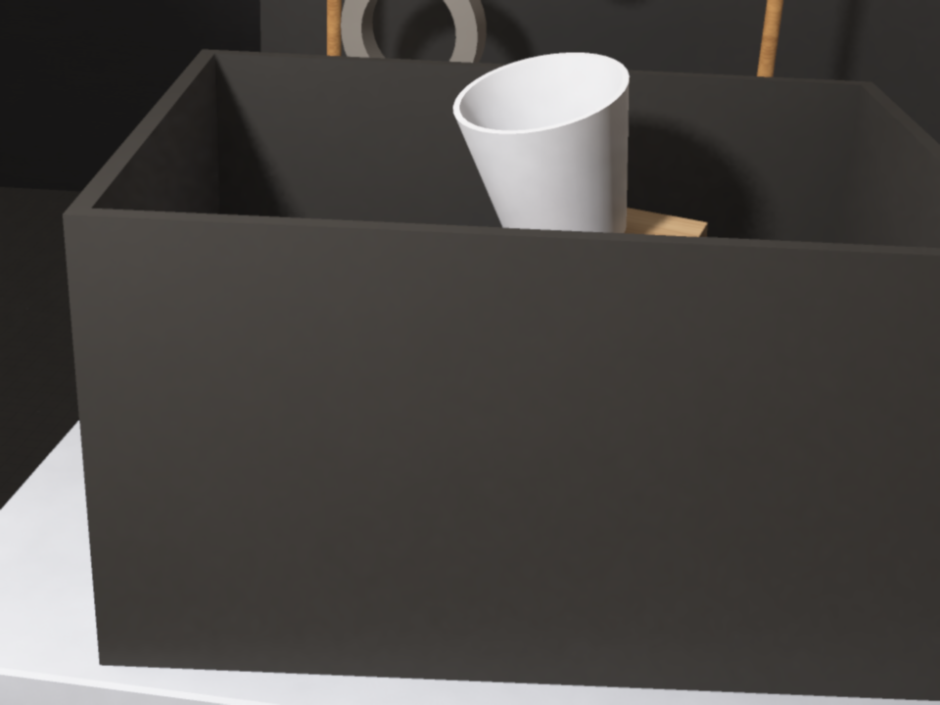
What's the depth to the cup at (557, 158) (cm)? Leave out the unit.
=> 66.5
Estimate the camera's range to the surface at (363, 280). In cm, please. Leave out the unit.
=> 55.5
I need the actual distance from the surface at (590, 450) to the cup at (557, 158), not the on-screen one. In cm, please. Leave out the unit.
=> 15.8
What's the camera depth reading for the surface at (698, 397) (cm)? Leave out the unit.
=> 57.6
Quick one: the surface at (81, 522) or the surface at (590, 450), which is farther out from the camera?
=> surface at (81, 522)
How far from the camera would you say the surface at (104, 570) is (cm)? Leave out the unit.
=> 61.4
How far does the camera sit from the surface at (85, 684) (cm)? Leave out the unit.
=> 62.6
distance from camera to the surface at (336, 432) (cm)? Leave out the unit.
=> 58.4
